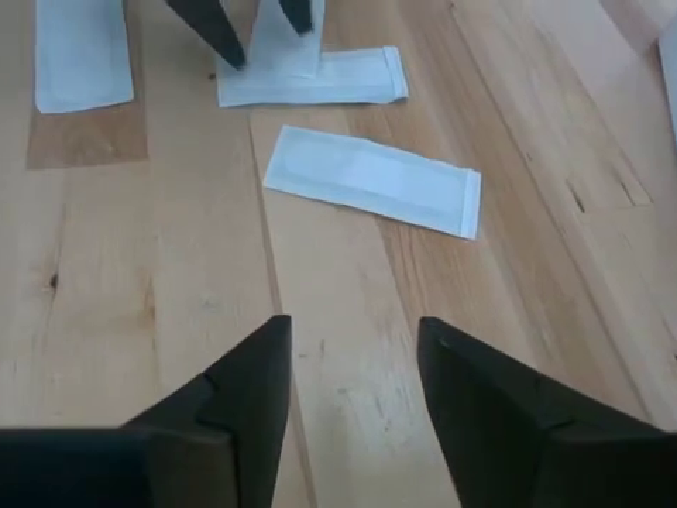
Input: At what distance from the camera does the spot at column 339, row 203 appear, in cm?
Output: 18.6 cm
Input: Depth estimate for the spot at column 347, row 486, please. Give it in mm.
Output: 139 mm
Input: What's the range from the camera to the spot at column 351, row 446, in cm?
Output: 14.5 cm
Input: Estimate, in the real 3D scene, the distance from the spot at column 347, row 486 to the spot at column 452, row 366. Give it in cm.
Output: 7.5 cm
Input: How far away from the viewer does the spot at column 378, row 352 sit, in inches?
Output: 6.3 in
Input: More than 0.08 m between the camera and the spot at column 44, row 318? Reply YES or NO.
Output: YES
